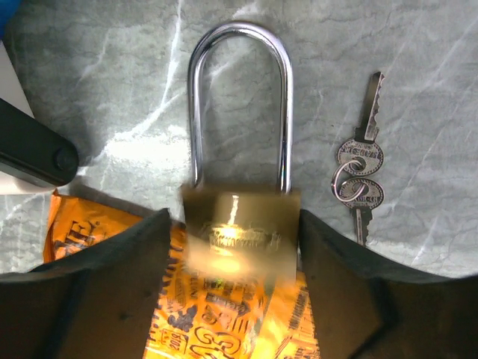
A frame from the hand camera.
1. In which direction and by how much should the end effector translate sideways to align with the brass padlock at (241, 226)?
4 mm to the right
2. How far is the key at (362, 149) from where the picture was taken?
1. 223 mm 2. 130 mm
2. 130 mm
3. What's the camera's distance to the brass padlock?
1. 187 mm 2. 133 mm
2. 133 mm
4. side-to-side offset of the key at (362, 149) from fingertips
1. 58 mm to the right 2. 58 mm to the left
1. 58 mm to the right
